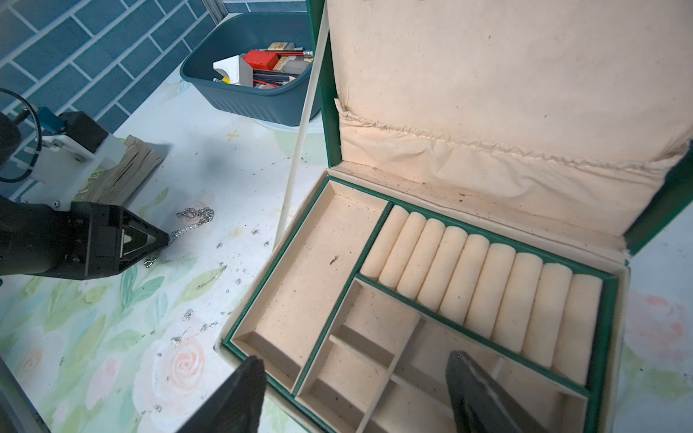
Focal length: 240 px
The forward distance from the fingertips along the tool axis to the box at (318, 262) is 110 millimetres.
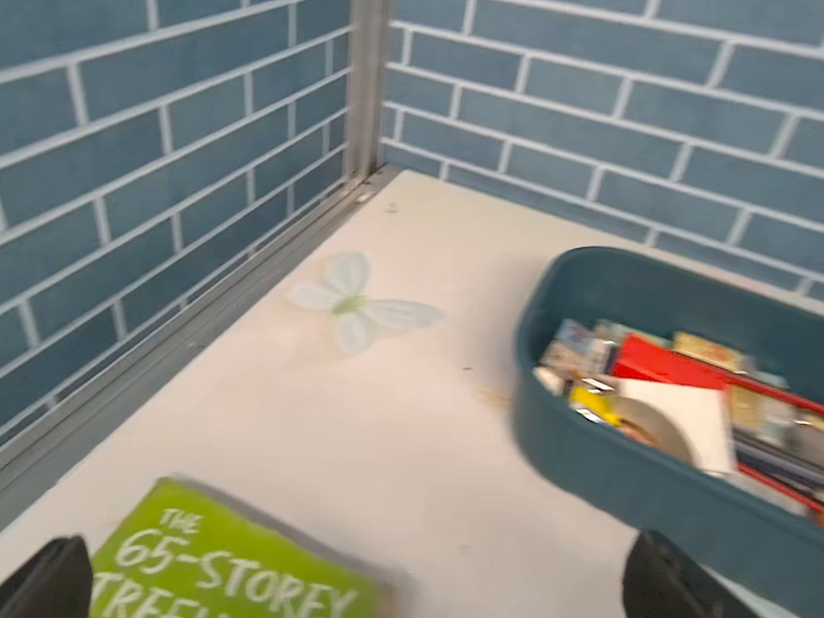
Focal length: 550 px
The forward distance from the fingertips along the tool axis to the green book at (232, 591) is 87 millimetres.
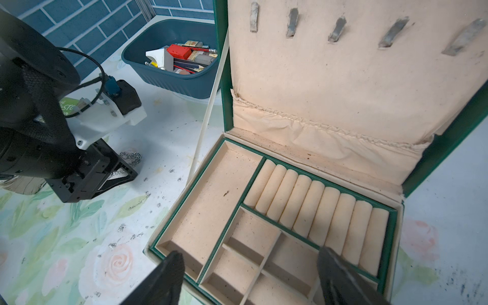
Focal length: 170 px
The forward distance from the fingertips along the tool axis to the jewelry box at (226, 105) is 180 millimetres.
